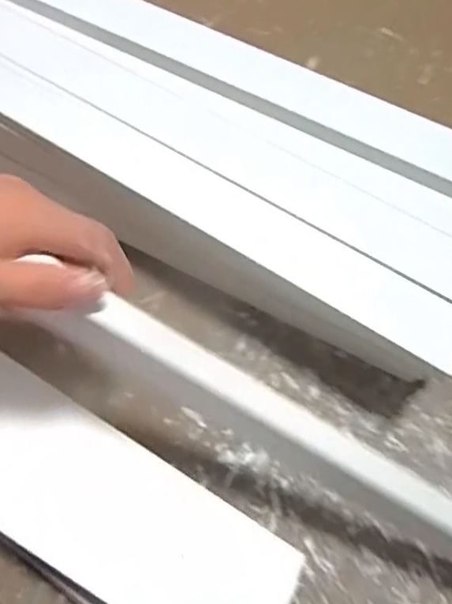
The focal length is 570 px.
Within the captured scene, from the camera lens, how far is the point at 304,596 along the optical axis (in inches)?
15.40

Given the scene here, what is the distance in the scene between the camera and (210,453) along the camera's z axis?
0.418m

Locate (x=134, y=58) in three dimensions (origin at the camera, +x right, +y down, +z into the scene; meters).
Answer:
(-0.067, -0.178, 0.395)

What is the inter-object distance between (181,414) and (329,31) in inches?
16.32

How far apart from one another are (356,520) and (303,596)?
0.057 metres

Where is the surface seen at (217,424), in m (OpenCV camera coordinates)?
(-0.007, 0.084, 0.423)

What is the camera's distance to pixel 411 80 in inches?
21.70

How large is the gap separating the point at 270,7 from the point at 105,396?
0.429 meters

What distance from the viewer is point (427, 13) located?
0.578 meters

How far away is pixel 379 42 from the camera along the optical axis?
56.8cm

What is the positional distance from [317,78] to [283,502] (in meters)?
0.291

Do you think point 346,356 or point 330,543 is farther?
point 346,356

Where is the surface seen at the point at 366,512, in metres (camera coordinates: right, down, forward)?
(0.092, 0.136, 0.412)

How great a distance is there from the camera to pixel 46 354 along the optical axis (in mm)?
436

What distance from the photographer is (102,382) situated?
42.8 cm

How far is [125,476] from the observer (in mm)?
374

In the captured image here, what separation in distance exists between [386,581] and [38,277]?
30.3 centimetres

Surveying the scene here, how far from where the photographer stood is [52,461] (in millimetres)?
362
